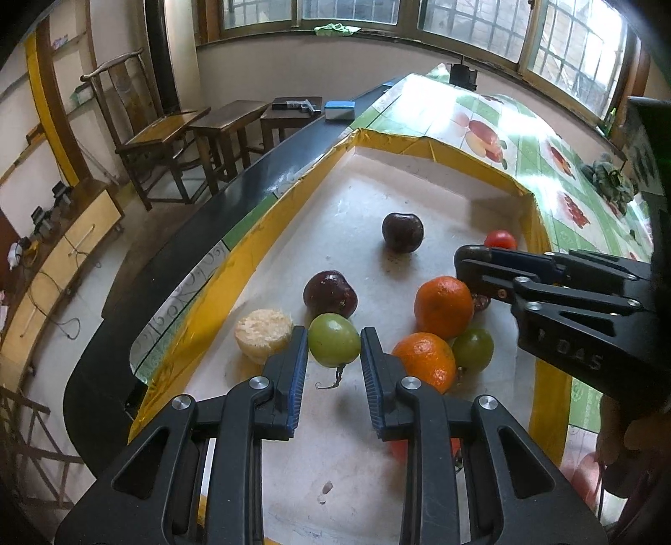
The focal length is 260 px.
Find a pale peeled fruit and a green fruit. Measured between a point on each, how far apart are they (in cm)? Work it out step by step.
Pale peeled fruit: at (263, 336), depth ~ 11.5 cm
Green fruit: at (334, 345), depth ~ 11.1 cm
Difference in the image plane ~ 3.3 cm
Depth difference = 11.5 - 11.1 = 0.4 cm
Straight-line distance = sqrt(difference in the image plane**2 + depth difference**2) = sqrt(3.3**2 + 0.4**2) = 3.3 cm
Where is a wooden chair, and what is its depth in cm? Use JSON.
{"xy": [155, 138], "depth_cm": 89.4}
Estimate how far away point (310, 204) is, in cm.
18.8
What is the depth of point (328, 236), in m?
0.184
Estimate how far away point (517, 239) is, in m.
0.196
